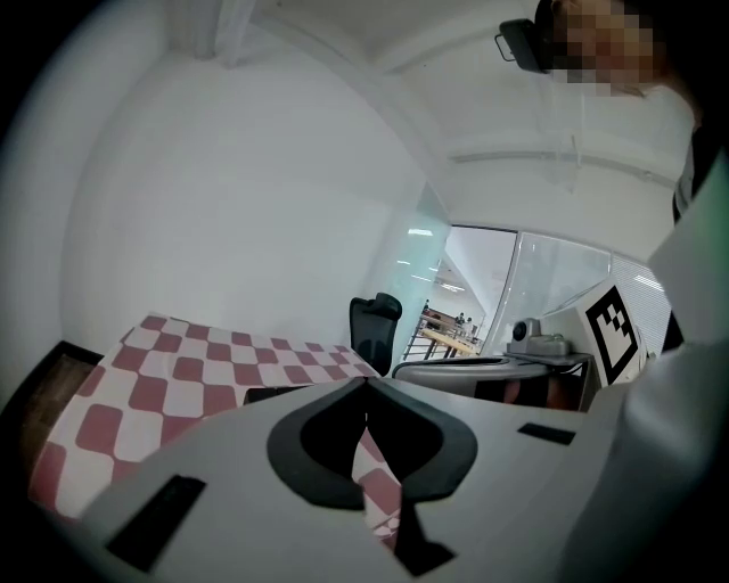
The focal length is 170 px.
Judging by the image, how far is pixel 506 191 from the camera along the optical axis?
1.60 m

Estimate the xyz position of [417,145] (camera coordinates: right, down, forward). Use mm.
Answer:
(560, -1600, 1467)

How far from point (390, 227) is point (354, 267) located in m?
0.52

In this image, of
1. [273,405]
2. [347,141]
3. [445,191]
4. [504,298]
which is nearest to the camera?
[273,405]

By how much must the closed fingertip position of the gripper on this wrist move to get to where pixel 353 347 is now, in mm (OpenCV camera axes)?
(-85, 307, 994)

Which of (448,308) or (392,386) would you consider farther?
(448,308)

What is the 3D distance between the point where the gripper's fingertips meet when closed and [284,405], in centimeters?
6.4

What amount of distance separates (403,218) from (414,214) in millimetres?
174

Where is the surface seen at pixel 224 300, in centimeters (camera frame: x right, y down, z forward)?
(-84.1, 3.9, 86.4)

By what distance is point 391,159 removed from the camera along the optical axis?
1322 millimetres

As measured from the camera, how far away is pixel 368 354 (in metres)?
1.19

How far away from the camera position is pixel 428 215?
1835 millimetres

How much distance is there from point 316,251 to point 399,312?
30.35 inches

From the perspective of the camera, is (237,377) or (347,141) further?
(347,141)

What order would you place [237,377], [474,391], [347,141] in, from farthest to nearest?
[347,141] → [237,377] → [474,391]

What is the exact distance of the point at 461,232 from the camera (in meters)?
2.16

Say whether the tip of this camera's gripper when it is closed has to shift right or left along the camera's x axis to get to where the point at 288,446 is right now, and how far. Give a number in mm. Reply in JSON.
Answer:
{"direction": "left", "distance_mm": 32}

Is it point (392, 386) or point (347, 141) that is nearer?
point (392, 386)

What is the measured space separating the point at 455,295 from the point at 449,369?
11.534ft

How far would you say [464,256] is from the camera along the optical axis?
2.56 metres

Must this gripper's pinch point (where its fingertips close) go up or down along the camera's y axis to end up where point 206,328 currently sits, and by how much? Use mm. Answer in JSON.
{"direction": "down", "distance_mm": 57}

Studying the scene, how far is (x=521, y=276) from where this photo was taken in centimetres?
148.4

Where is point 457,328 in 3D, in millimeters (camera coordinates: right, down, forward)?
(1765, 674, 3037)

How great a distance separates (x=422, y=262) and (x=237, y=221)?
6.002 ft

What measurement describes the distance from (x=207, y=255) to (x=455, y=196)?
8.863 ft

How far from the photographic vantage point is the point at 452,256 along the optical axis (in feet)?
8.32

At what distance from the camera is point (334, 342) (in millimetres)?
1494
